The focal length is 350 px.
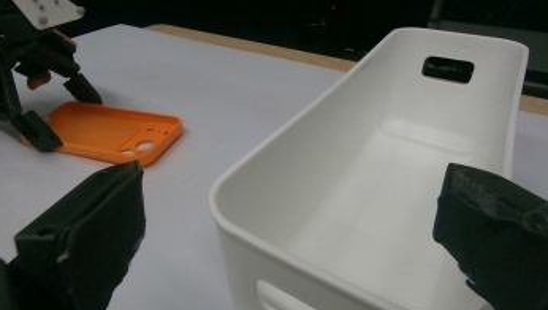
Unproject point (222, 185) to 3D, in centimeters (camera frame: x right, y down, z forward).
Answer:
(-2.1, 1.2, 13.6)

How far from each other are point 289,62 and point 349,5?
1.671m

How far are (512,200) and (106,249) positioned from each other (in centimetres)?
8.5

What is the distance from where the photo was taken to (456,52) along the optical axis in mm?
302

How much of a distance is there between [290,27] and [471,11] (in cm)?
80.6

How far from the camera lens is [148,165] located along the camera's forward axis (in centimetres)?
29.7

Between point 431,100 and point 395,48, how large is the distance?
6.2 centimetres

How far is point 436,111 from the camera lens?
32.7cm

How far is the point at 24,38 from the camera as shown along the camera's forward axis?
0.285 m

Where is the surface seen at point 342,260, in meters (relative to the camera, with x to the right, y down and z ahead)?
(0.044, 0.068, 0.222)

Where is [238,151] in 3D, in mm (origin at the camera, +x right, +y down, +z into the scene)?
(-33, -4, 318)

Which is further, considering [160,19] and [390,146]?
[160,19]

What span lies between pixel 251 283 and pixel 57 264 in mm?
87

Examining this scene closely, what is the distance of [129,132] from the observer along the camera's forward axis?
341mm

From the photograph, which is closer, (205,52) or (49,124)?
(49,124)

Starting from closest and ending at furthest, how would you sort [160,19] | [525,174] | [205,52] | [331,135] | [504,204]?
[504,204], [331,135], [525,174], [205,52], [160,19]

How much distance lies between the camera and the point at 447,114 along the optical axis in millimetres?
322

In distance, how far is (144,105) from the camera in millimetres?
395

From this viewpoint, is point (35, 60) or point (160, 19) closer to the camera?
point (35, 60)

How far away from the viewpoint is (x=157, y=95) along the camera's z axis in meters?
0.413

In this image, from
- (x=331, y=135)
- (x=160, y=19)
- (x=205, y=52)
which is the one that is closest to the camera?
(x=331, y=135)

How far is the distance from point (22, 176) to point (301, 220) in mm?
243

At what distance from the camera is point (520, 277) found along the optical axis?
67mm
